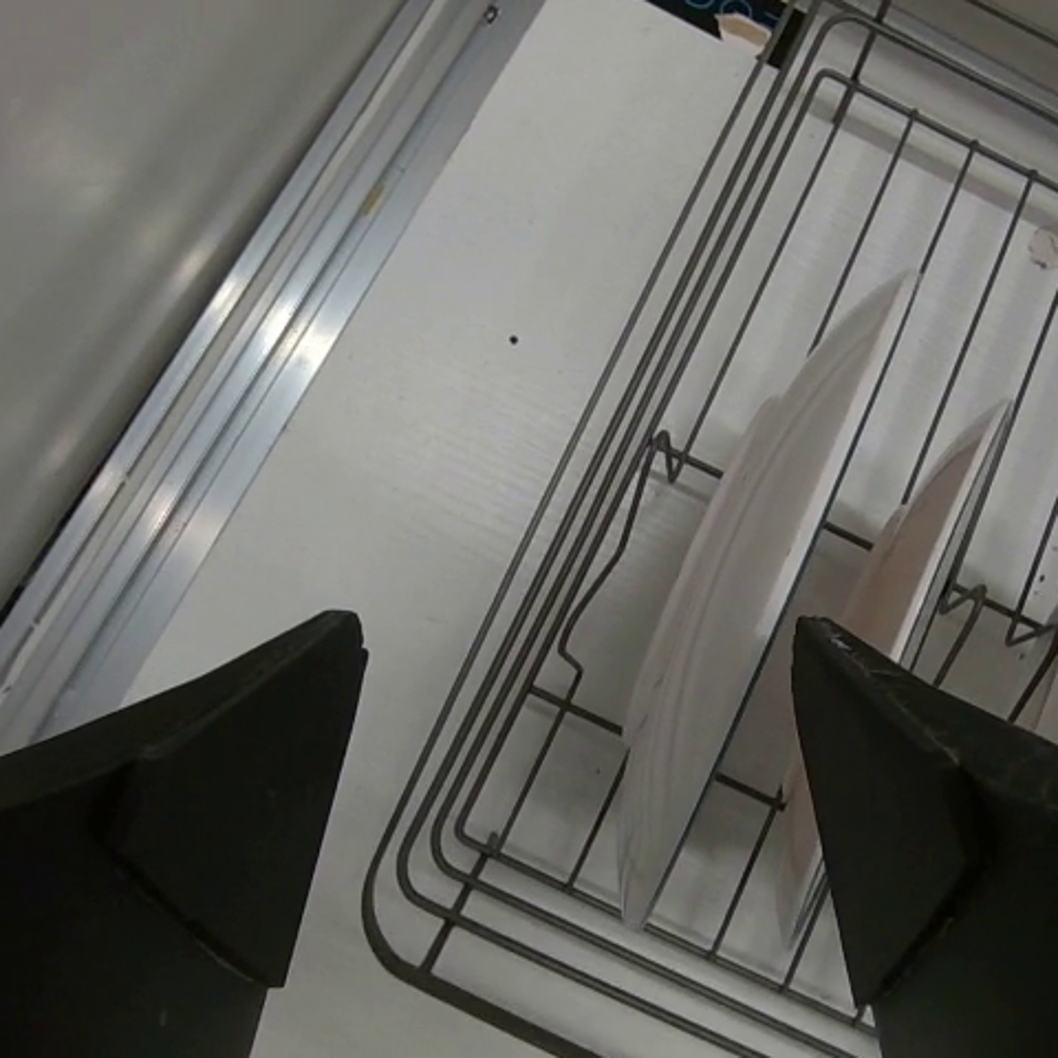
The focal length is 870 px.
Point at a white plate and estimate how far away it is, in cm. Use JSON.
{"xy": [768, 508], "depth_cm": 18.0}
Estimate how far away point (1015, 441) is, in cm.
38.8
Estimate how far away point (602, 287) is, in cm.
38.1
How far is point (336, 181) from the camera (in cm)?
39.6
